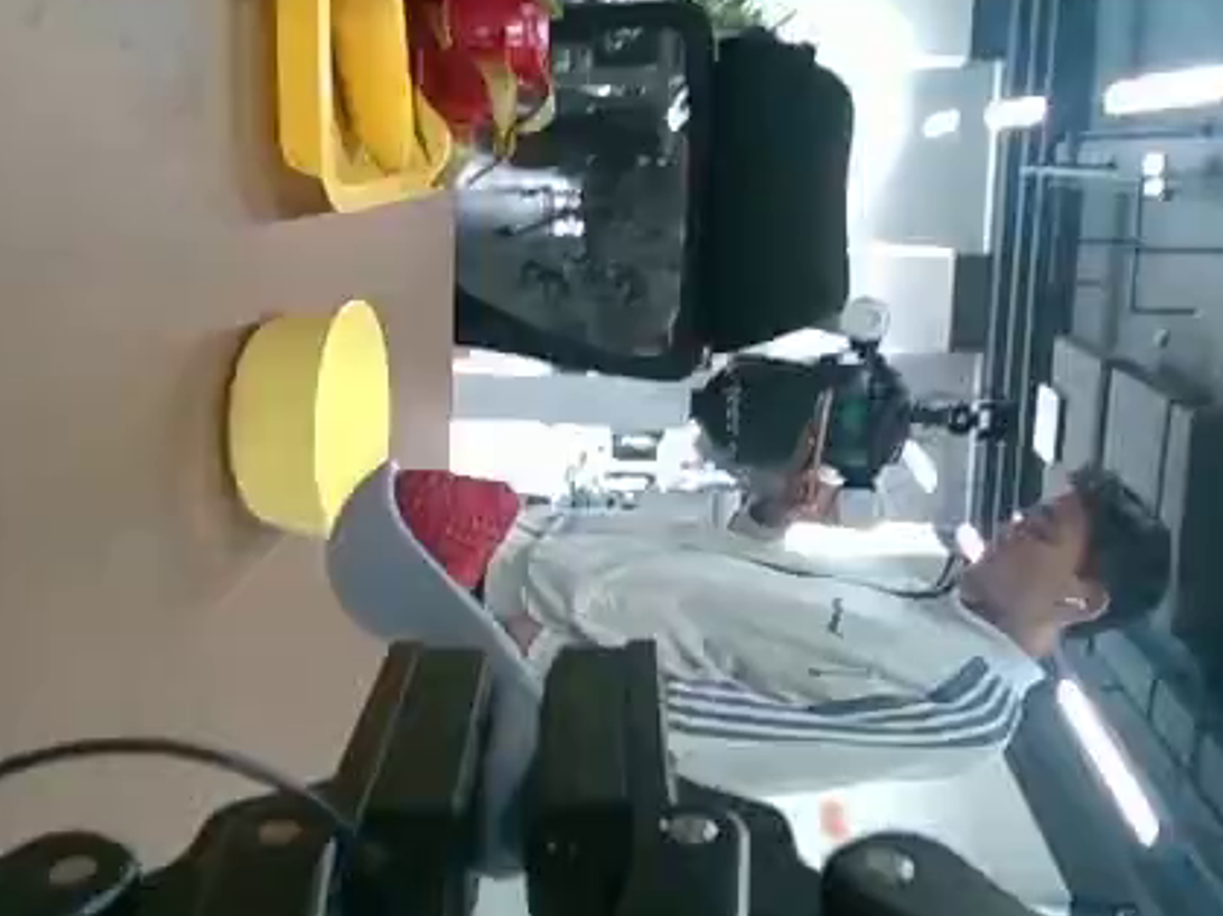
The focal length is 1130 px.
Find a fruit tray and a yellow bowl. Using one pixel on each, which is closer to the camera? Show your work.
Fruit tray: at (316, 147), depth ~ 54.3 cm
Yellow bowl: at (310, 389), depth ~ 49.3 cm
Comparison: 49.3 < 54.3
Closer to the camera: yellow bowl
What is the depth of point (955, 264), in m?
6.867
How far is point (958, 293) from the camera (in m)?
6.901
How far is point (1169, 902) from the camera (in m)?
4.823
